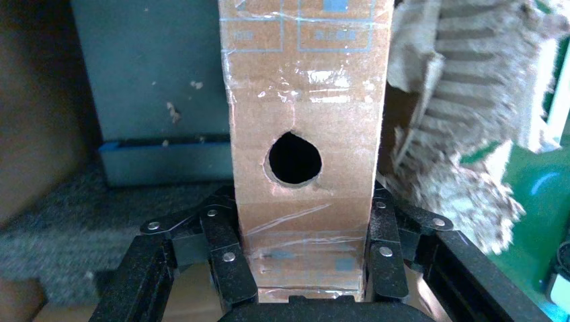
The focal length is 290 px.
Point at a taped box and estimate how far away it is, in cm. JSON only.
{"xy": [305, 46], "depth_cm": 8.6}
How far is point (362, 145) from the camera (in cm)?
9.7
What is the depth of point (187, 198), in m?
0.27
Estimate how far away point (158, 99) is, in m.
0.27
